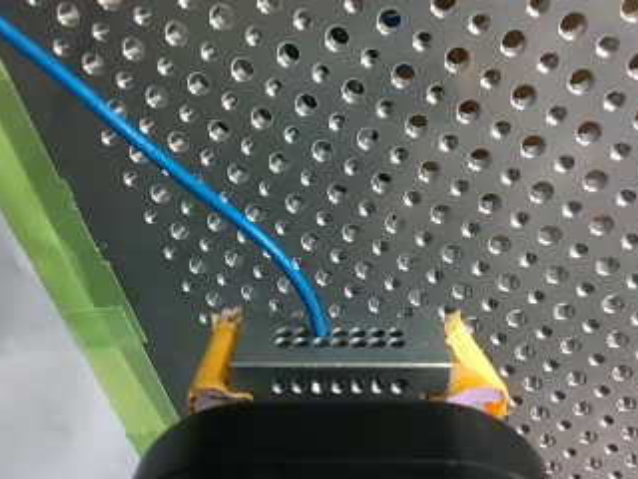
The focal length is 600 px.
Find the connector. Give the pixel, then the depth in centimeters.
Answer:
[341,346], 11.0 centimeters

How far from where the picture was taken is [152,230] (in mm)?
287

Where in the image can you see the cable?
[202,190]

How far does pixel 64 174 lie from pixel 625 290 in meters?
0.255

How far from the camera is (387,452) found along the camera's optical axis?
0.076 meters

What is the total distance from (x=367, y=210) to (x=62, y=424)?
0.838ft

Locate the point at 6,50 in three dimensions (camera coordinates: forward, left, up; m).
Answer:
(0.255, 0.130, 0.078)

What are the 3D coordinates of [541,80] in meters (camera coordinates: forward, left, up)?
(0.220, -0.081, 0.058)

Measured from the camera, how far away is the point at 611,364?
276mm

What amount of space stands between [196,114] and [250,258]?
0.233 feet

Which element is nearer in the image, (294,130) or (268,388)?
(268,388)

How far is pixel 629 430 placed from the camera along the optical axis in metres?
0.298

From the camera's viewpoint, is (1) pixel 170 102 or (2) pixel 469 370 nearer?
(2) pixel 469 370

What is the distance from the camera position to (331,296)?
287 millimetres

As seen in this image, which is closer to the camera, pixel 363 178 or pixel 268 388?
pixel 268 388

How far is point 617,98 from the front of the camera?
221 mm

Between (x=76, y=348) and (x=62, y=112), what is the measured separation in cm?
14.2

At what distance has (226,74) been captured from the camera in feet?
0.793

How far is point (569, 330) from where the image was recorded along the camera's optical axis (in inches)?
10.67
